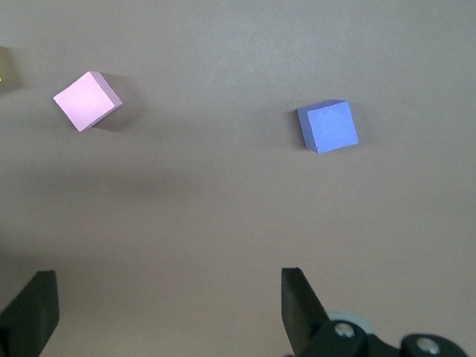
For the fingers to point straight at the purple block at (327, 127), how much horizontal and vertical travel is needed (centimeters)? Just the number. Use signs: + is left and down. -19.5, -2.9
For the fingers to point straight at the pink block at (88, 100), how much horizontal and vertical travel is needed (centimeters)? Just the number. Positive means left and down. 13.3, -6.5
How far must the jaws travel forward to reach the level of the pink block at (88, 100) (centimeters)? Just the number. 36.5
